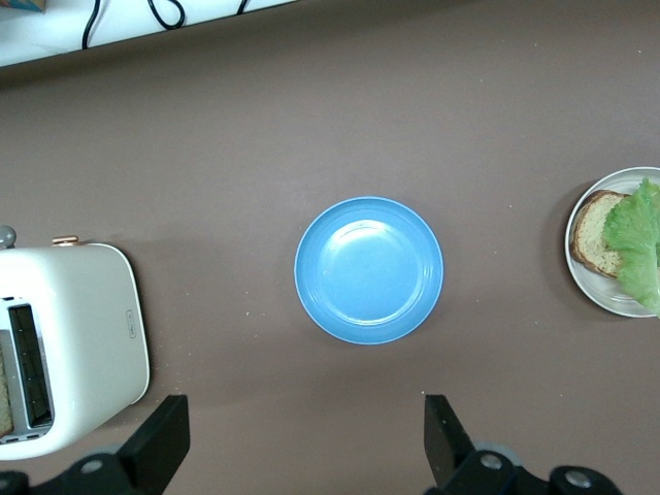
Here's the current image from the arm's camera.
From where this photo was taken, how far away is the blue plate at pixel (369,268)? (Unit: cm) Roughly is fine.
I'd say 55 cm.

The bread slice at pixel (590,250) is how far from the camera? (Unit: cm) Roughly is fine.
Close to 53 cm.

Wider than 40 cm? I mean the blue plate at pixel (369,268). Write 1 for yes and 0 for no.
0

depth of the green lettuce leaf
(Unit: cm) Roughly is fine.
The green lettuce leaf sits about 50 cm away.

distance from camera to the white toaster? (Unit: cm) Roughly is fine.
It's 42 cm away.

